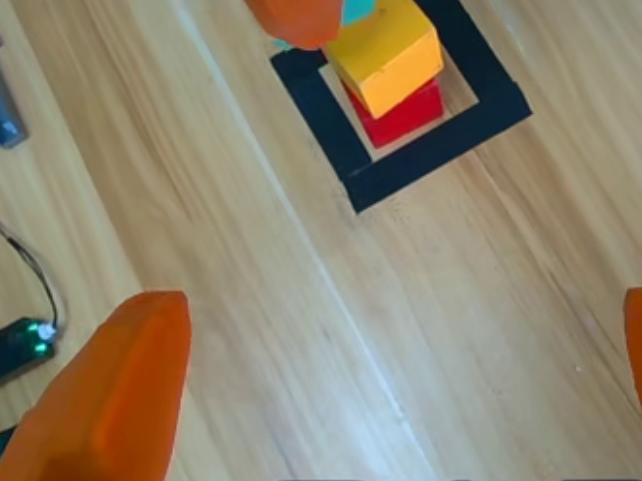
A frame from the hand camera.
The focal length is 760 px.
Query: the depth at the surface at column 419, row 220? A rough figure will do.
Result: 38 cm
Query: At what distance from the camera does the surface at column 128, row 256 appear? A rough figure will do.
Result: 42 cm
Query: I want to know how far the surface at column 346, row 251 is from the camera. A rough figure will do.
Result: 39 cm
Query: Where along the depth axis is the surface at column 507, row 57, counting from the camera? A rough figure will do.
Result: 39 cm
Query: Depth reading at the surface at column 598, row 299? A rough figure will do.
Result: 35 cm
